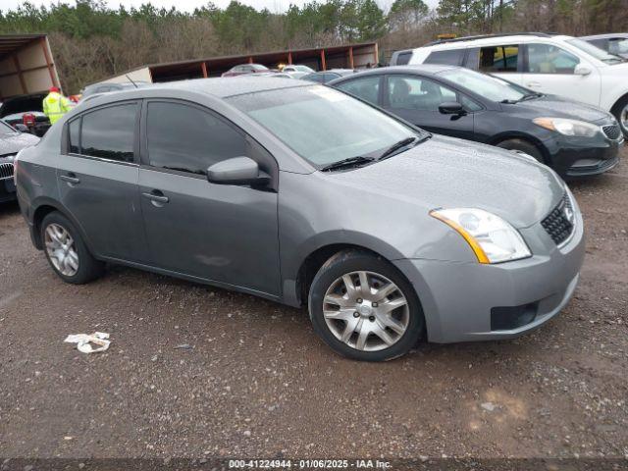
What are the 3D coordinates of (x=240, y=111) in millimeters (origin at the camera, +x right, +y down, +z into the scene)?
(-463, -786, 3342)

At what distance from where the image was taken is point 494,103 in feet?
19.9

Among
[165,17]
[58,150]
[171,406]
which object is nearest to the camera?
[171,406]

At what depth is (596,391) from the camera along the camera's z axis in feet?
8.73

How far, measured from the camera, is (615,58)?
8.37 meters

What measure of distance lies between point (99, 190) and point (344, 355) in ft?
7.27

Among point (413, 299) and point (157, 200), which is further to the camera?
point (157, 200)

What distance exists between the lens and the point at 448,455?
236 centimetres

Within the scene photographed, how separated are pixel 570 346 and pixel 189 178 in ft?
8.34

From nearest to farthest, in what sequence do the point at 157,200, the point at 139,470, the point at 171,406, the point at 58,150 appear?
the point at 139,470 < the point at 171,406 < the point at 157,200 < the point at 58,150

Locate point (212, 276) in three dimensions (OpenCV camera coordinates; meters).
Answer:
(-0.68, 0.27, 3.53)

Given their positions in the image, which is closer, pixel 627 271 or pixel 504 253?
pixel 504 253

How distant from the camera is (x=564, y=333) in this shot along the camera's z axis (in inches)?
125

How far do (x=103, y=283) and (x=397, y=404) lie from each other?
2.95 m

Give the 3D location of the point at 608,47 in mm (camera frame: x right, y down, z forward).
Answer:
(6383, -4068, 11422)

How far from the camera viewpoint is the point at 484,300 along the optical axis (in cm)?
264

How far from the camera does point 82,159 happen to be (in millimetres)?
4105

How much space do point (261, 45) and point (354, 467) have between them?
6017cm

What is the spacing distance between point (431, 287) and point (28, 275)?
405cm

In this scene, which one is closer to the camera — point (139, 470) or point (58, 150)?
point (139, 470)

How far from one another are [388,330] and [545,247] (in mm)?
939

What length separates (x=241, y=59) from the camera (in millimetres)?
36094

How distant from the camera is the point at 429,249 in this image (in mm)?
2662
